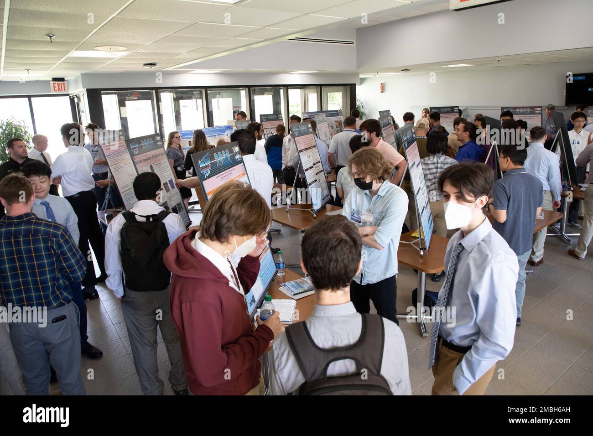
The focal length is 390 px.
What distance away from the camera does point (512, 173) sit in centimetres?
332

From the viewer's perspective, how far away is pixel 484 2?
350cm

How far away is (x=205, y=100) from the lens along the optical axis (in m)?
12.0

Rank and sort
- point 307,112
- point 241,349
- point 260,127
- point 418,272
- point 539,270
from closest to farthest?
point 241,349, point 418,272, point 539,270, point 260,127, point 307,112

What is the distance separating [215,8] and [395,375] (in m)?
4.15

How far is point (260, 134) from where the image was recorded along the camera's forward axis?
7.32m

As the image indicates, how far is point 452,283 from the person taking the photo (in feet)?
6.41

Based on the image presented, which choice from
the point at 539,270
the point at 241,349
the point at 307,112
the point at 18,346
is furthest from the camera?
the point at 307,112

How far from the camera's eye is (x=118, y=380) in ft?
10.4

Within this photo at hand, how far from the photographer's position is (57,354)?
8.24ft

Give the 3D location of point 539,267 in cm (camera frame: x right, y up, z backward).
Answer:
(311, -63, -501)

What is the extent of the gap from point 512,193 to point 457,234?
156 centimetres

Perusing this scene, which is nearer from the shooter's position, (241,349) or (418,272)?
(241,349)

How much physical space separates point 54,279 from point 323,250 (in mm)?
2020

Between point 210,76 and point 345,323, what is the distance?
11809mm

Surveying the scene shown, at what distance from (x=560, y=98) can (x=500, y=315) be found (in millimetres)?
13174

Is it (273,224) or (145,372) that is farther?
(273,224)

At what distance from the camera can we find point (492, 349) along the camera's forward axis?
1.70m

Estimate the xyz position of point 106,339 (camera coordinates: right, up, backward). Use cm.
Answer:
(-184, -117, -379)

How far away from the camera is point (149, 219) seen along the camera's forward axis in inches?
103

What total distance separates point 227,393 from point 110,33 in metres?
4.97

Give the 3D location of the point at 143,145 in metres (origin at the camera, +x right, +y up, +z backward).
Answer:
(-1.64, 0.78, -4.18)

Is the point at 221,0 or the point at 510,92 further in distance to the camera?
the point at 510,92
